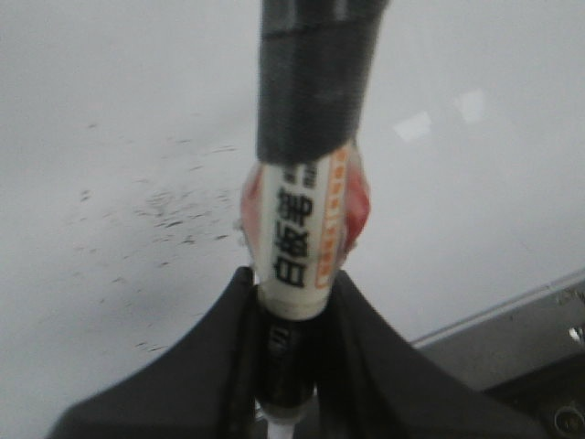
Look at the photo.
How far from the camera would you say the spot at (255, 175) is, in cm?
9.8 cm
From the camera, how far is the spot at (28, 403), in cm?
32.5 cm
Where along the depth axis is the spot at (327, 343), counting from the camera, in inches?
3.9 in
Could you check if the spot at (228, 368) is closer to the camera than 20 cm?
yes
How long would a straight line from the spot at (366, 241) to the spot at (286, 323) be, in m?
0.218 m
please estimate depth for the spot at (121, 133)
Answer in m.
0.220 m
